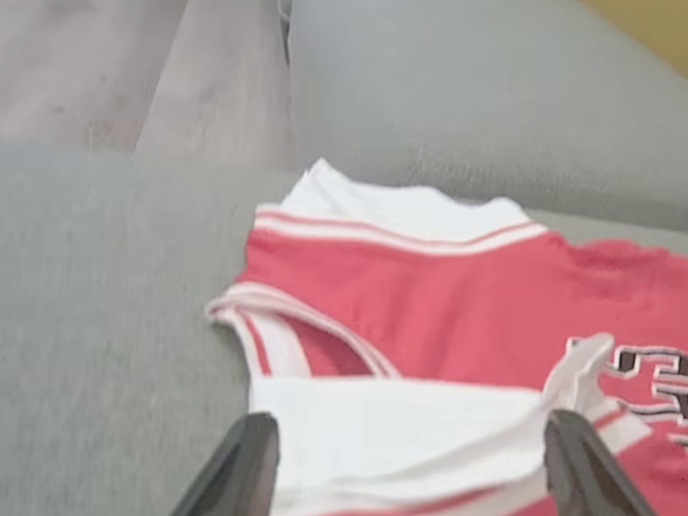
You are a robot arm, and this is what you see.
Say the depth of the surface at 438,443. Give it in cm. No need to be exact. approximately 20 cm
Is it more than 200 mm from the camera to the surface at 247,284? yes
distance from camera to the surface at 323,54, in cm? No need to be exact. approximately 97 cm
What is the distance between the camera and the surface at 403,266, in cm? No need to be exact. approximately 32 cm
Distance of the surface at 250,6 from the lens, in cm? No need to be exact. approximately 217 cm
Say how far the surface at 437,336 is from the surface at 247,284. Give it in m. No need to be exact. approximately 0.08 m
